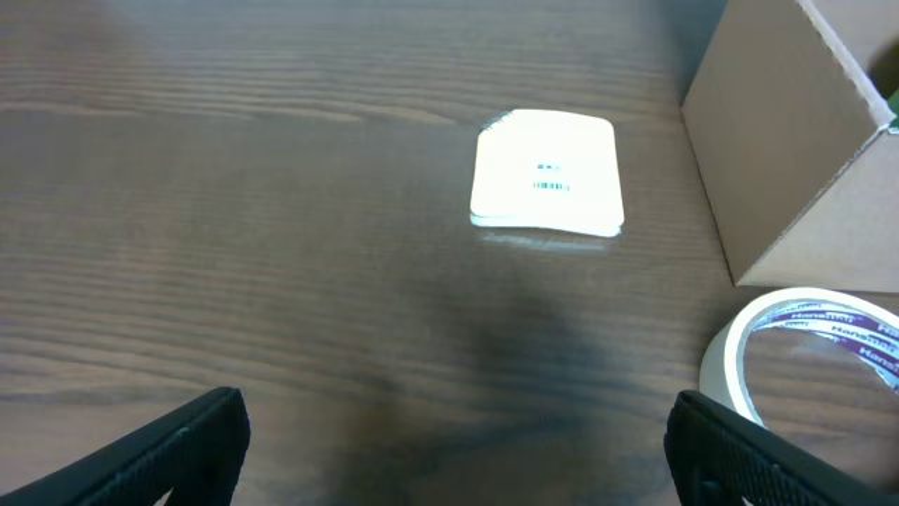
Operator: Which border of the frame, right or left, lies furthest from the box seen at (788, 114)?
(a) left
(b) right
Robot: a
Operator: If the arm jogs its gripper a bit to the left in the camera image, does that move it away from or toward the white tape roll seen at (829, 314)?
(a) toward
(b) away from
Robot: b
